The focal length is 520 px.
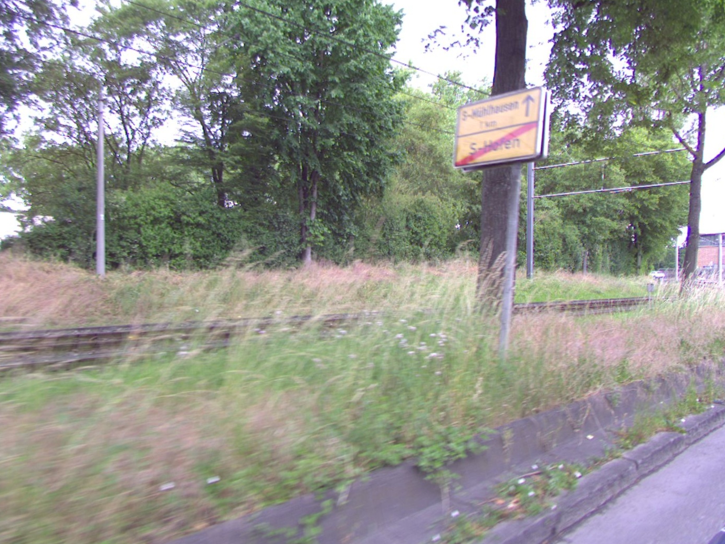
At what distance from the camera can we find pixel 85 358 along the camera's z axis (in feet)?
26.3

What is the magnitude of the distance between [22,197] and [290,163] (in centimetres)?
1046

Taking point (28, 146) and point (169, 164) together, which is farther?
point (28, 146)

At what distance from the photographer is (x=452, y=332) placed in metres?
4.90

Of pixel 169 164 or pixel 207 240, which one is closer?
pixel 169 164

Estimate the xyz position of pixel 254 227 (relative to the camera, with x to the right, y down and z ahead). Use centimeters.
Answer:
(-409, -163, 1941)

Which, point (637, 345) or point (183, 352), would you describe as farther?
point (183, 352)

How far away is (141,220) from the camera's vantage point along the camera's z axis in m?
16.7

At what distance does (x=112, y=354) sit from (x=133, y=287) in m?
6.56

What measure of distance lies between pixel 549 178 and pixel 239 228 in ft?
101

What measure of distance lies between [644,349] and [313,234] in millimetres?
15494

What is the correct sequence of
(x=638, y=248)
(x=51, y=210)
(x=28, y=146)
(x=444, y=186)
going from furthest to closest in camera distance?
(x=638, y=248), (x=444, y=186), (x=28, y=146), (x=51, y=210)

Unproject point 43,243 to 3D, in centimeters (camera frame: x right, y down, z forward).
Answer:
(-976, -84, 1517)

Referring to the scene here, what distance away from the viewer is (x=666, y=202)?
156 ft

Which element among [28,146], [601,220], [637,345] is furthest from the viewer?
[601,220]

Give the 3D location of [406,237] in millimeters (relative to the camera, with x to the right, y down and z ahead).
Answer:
(2176, -1688, 26811)

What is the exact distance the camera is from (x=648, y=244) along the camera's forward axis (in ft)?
176

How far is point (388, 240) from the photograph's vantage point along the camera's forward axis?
2560 centimetres

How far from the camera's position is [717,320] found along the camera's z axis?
7.57 meters

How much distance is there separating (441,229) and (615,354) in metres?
23.1

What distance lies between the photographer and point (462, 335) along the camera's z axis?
4975 mm

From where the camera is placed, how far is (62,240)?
15.5 meters

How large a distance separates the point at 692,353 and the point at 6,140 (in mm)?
19097
